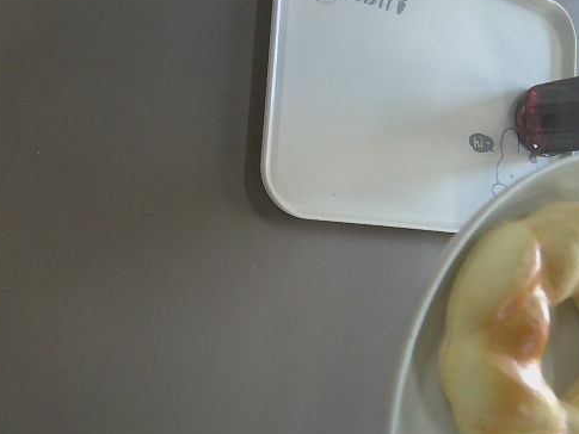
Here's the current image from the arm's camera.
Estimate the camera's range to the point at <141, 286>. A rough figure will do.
33 cm

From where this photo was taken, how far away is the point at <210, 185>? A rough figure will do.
35 cm

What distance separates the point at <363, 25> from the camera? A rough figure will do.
41 cm

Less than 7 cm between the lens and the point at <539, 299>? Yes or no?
no

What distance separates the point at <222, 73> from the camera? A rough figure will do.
36 cm

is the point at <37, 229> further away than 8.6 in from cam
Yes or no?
yes

